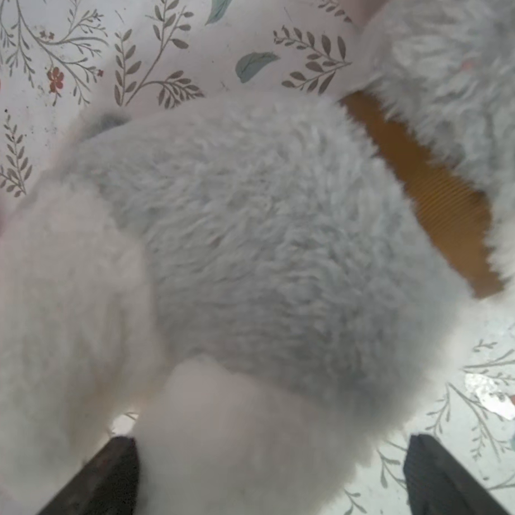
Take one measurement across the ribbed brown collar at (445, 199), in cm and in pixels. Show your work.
Real size ~ 4.6 cm
Edges: (394, 120), (501, 287)
Size in pixels = sqrt((501 - 394)**2 + (287 - 120)**2) = 198 px
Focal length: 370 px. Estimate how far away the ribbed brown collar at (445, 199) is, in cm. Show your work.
Depth = focal length * real size / size in pixels = 370 * 4.6 / 198 = 8.6 cm
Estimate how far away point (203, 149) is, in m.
0.10
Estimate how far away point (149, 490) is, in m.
0.09
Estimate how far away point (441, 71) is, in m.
0.08
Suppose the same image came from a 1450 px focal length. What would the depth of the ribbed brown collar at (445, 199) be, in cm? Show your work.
Depth = focal length * real size / size in pixels = 1450 * 4.6 / 198 = 33.7 cm
